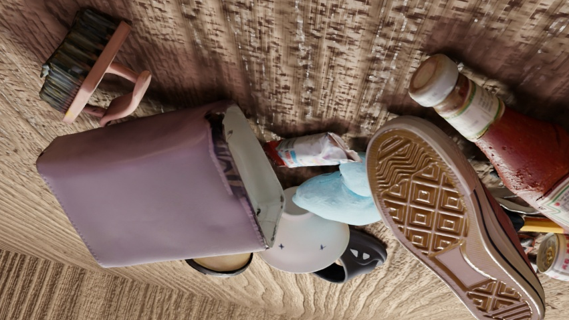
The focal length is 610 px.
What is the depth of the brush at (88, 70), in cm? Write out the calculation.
Edge pixels: (100, 12), (100, 126)
Real span across the view ≈ 9.4 cm
Span in the image = 126 - 12 = 114 px
Distance = focal length * real span / span in the image = 610 * 9.4 / 114 = 50.3 cm
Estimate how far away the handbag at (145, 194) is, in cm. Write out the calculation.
Edge pixels: (64, 213), (274, 170)
Real span across the view ≈ 21.0 cm
Span in the image = sqrt((274 - 64)^2 + (213 - 170)^2) = 214 px
Distance = focal length * real span / span in the image = 610 * 21.0 / 214 = 59.9 cm
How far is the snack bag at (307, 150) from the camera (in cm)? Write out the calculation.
Edge pixels: (264, 145), (361, 161)
Real span across the view ≈ 9.5 cm
Span in the image = sqrt((361 - 264)^2 + (161 - 145)^2) = 98 px
Distance = focal length * real span / span in the image = 610 * 9.5 / 98 = 59.1 cm
